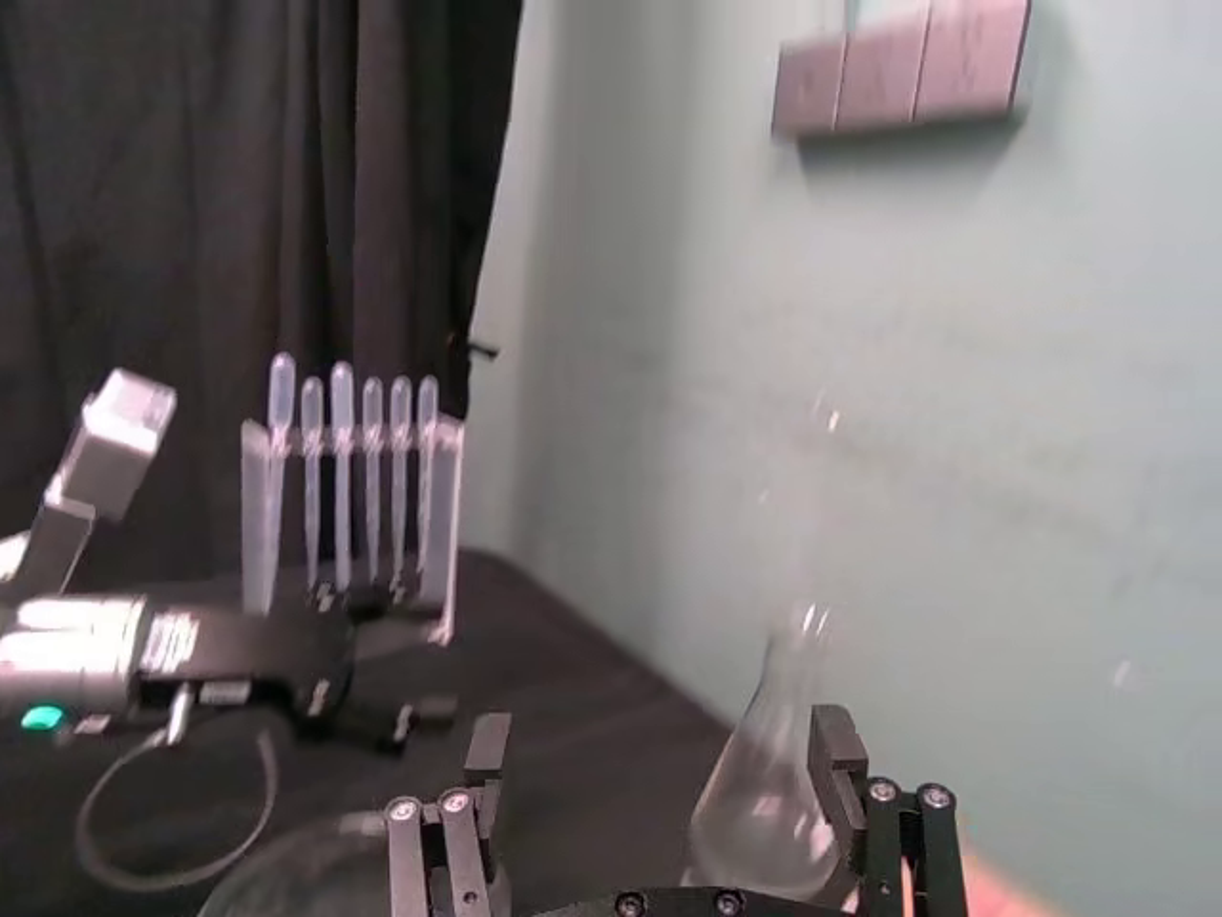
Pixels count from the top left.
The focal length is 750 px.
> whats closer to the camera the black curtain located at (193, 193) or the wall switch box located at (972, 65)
the wall switch box
